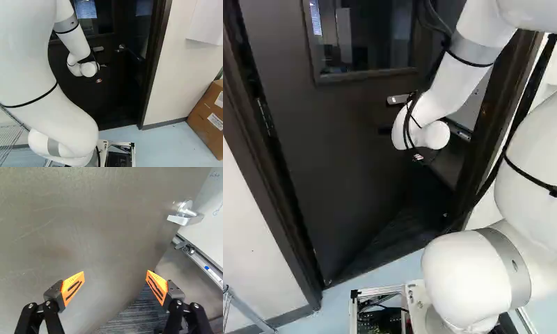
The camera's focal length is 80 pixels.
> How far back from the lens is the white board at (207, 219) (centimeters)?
about 58 centimetres
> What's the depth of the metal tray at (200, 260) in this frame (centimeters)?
about 62 centimetres
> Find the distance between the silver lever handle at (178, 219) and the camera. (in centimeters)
about 25 centimetres
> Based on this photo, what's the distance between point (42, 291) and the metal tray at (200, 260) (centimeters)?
about 93 centimetres
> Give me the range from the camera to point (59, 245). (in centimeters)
about 16 centimetres
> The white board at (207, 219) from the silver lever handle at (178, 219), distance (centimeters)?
about 60 centimetres
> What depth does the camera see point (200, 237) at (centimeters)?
about 63 centimetres
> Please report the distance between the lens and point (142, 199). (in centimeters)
about 19 centimetres
